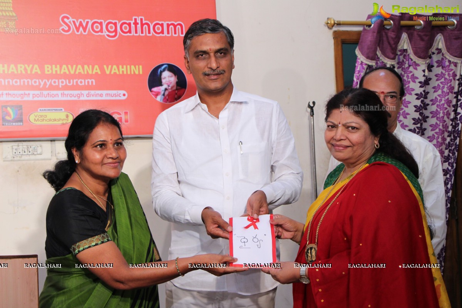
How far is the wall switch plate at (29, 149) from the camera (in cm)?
307.8
